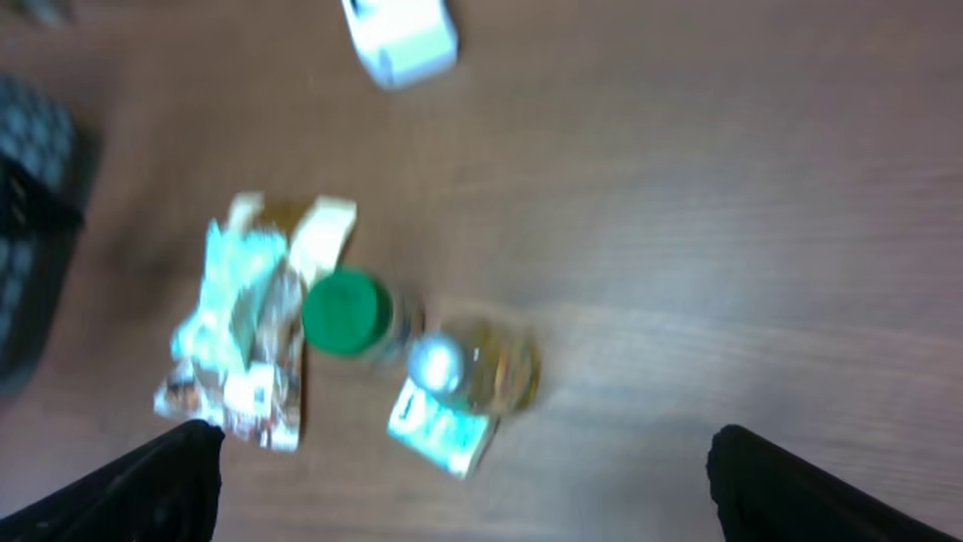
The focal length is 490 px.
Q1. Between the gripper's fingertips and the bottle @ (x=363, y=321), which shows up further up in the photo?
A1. the bottle @ (x=363, y=321)

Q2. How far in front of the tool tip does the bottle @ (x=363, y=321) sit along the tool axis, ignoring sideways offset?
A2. ~9.1 inches

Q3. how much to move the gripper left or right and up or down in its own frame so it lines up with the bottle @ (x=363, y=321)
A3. 3.3 inches left; 4.3 inches down

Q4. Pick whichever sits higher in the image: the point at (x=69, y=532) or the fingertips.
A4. the fingertips

